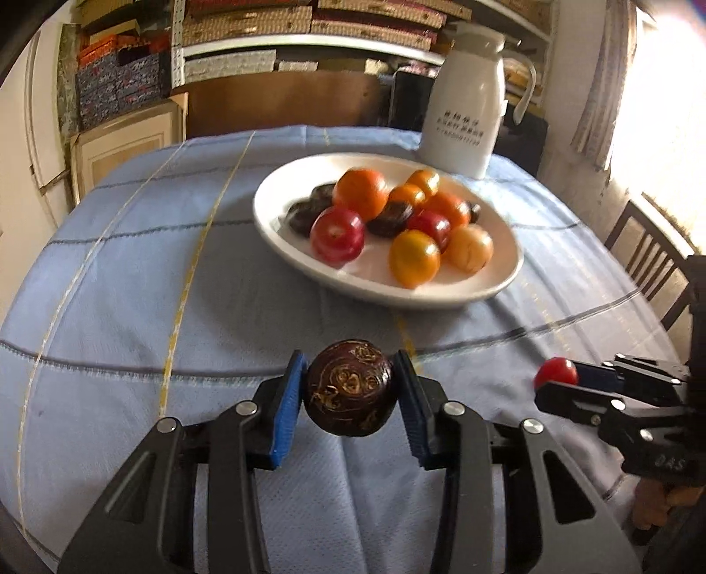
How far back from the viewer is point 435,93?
37.0 cm

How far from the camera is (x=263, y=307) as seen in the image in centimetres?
18.5

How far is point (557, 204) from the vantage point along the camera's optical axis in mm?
401

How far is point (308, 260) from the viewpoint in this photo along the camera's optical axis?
0.166m

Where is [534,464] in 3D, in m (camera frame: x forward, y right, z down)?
(0.048, 0.049, 0.046)

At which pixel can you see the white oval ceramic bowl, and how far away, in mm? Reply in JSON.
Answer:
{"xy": [494, 292], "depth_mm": 168}

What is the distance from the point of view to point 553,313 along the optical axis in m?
0.212

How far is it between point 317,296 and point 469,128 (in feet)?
1.290

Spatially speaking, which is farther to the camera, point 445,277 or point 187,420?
point 445,277

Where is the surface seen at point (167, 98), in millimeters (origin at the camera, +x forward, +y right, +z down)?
(726, -762, -805)

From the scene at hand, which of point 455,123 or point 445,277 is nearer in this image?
point 445,277

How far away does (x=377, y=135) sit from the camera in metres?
0.546

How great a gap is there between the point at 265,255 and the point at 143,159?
465 mm

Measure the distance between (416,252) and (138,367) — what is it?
0.207 m

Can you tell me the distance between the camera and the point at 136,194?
29.3cm

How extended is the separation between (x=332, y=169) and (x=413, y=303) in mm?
226

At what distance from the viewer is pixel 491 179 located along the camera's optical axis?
0.461 metres

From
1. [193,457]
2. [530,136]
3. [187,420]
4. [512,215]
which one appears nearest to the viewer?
[193,457]
